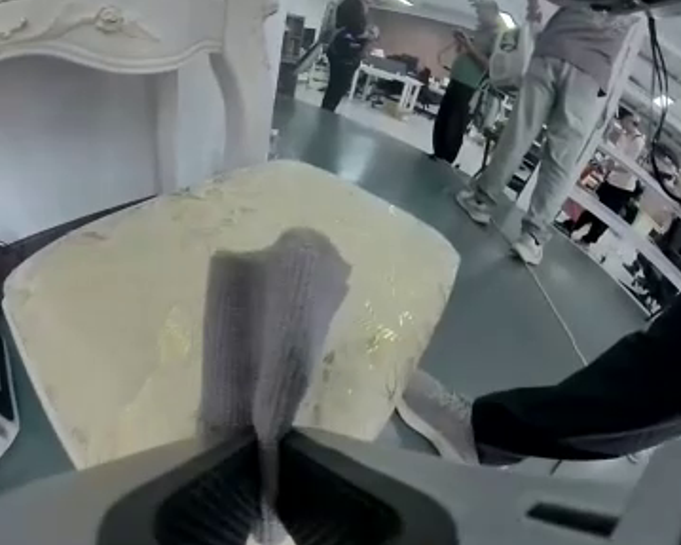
[INFO] nearer to lens (pixel (494, 297) / pixel (90, 213)): pixel (90, 213)
[INFO] pixel (494, 297) distance from pixel (90, 213): 1.33 meters
[INFO] measured depth of pixel (86, 131): 0.47 meters
[INFO] 3D distance between pixel (302, 316) and pixel (289, 29): 4.47 meters
[INFO] depth order pixel (63, 71) vs pixel (289, 29) - farther: pixel (289, 29)
[INFO] pixel (181, 521) z-depth: 0.05 meters
[INFO] pixel (302, 316) depth estimate: 0.10 meters
